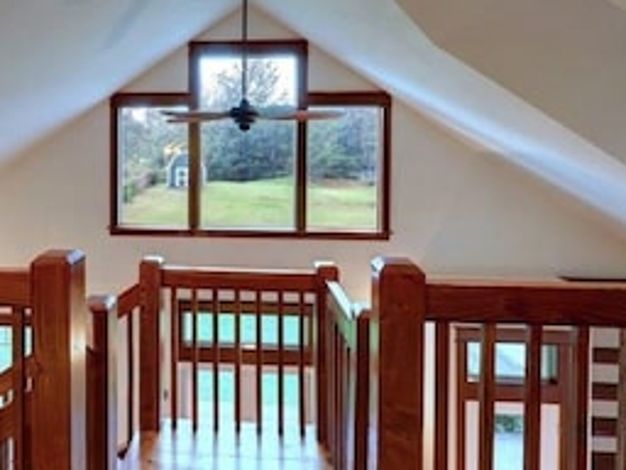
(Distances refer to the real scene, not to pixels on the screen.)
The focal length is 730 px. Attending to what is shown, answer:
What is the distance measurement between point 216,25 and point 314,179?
166 centimetres

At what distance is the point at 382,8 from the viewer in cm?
369

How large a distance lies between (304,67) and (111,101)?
1.80 m

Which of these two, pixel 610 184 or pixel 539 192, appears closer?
pixel 610 184

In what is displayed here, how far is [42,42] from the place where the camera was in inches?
151

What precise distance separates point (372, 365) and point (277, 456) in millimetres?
2105

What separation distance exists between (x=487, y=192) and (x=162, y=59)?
10.3ft

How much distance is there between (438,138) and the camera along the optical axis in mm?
6659

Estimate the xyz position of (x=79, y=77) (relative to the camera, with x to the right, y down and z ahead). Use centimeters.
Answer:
(-170, -115, 500)

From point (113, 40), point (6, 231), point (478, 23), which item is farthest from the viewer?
point (6, 231)

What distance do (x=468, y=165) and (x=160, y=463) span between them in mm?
4049

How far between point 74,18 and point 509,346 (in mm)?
4964

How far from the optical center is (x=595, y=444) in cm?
691

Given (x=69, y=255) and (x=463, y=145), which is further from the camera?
(x=463, y=145)

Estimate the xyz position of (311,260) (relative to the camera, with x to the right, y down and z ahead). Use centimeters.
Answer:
(-5, 21, 672)

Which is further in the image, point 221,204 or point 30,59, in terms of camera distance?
point 221,204

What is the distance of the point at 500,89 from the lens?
386 centimetres

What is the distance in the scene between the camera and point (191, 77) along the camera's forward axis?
20.9ft

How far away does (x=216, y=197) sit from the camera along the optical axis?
6.71 m

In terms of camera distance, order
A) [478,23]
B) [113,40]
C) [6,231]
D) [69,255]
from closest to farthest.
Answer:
[69,255]
[478,23]
[113,40]
[6,231]

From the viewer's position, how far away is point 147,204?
668cm

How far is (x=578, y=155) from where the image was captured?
4.48 m

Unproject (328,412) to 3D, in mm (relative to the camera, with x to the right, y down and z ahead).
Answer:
(54, 918, 4006)
